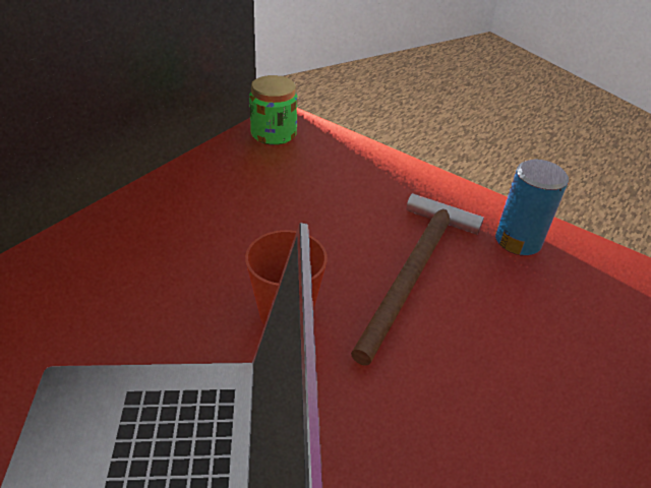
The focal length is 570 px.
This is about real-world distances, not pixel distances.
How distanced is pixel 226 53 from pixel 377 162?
13.53 inches

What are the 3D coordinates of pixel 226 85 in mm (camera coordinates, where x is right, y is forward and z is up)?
(-185, 1066, 295)

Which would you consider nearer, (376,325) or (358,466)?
(358,466)

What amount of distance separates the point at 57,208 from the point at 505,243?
2.198ft

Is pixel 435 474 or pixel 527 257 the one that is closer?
pixel 435 474

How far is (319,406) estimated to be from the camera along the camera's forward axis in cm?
60.5

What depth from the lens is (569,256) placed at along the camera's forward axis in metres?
0.805

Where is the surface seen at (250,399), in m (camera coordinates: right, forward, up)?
(-0.078, 0.593, -0.161)

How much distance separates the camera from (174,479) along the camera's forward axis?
525 millimetres

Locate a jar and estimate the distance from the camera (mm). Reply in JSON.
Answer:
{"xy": [273, 110], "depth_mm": 932}

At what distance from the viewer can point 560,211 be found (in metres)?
2.427

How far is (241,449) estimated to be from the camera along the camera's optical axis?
0.551m

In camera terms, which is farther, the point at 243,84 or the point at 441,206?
the point at 243,84

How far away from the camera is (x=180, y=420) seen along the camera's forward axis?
1.871 ft

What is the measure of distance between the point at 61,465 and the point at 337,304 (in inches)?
13.52

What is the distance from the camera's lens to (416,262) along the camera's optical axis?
74.2 centimetres

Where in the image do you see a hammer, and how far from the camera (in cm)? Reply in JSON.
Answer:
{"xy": [412, 269], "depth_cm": 73.2}

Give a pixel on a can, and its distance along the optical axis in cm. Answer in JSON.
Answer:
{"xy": [531, 206], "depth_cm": 74.3}

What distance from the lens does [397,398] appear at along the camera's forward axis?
0.617 meters

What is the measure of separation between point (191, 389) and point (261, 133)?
50.1 centimetres
